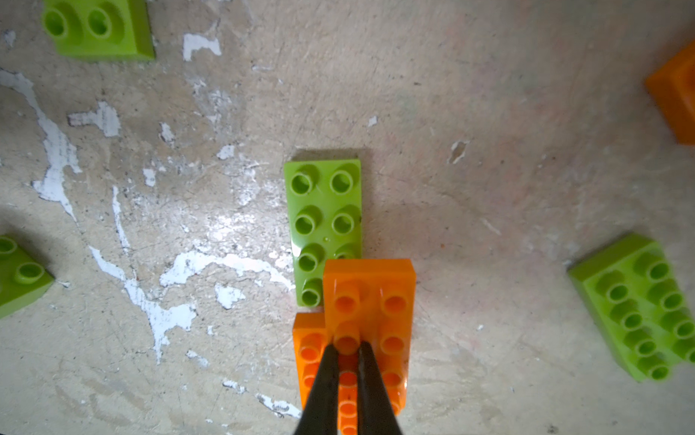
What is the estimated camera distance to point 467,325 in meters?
0.132

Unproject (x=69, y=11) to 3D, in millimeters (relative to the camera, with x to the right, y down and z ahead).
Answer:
(-98, -68, 87)

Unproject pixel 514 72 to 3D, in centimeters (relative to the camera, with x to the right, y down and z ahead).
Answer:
(6.5, -5.3, 9.9)

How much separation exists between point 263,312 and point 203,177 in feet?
0.229

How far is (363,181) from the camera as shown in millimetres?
113

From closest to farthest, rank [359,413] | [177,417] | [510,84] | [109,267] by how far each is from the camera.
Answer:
[359,413]
[510,84]
[109,267]
[177,417]

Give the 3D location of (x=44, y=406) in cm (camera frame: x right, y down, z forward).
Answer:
(-19.4, 11.3, 16.2)

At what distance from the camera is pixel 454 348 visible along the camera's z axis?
0.137 metres

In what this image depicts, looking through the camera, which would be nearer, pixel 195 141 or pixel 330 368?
pixel 330 368

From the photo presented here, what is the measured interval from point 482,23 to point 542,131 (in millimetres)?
46

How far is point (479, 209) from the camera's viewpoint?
11.5 centimetres

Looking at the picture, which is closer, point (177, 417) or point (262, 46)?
point (262, 46)

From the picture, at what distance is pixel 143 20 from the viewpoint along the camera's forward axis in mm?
95

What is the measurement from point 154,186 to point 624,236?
0.216m

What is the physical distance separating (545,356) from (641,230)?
72 millimetres

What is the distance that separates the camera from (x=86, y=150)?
114mm

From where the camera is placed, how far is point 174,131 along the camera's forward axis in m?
0.110

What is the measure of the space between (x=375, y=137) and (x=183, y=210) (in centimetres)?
9.6

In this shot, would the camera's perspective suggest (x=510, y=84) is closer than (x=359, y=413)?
No

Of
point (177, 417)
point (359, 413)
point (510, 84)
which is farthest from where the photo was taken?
point (177, 417)

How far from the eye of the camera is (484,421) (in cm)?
15.1

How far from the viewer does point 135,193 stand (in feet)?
0.390

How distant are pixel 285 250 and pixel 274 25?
3.48 inches
